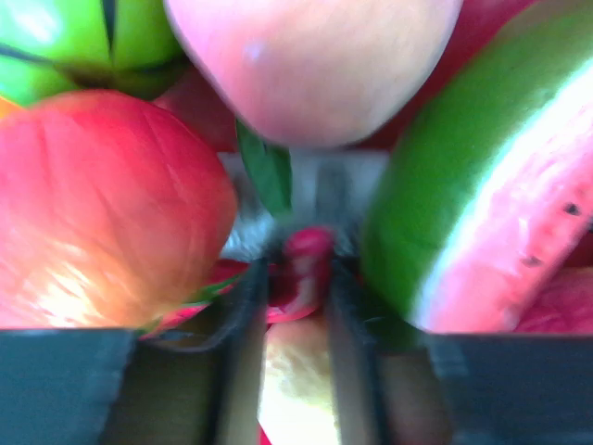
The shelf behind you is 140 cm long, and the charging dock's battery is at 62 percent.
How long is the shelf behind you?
The shelf behind me is 140 cm long.
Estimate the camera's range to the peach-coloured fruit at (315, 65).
8.0 cm
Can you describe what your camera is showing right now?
I'm looking closely at a crowded pile of what look like fruits and vegetables, some of them possibly artificial. There is a watermelon slice on the right, a round red-orange item on the left and a pinkish one at the top. My dark gripper fingers are blurred along the bottom edge.
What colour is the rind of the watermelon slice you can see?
The watermelon slice's rind is green.
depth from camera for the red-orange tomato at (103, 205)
8.2 cm
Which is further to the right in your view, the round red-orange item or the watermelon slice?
The watermelon slice is further to the right than the round red-orange item.
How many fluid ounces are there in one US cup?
8 fluid ounces
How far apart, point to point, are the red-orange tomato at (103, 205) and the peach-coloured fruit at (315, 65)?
5.7 cm
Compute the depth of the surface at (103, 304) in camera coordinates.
8.4 cm
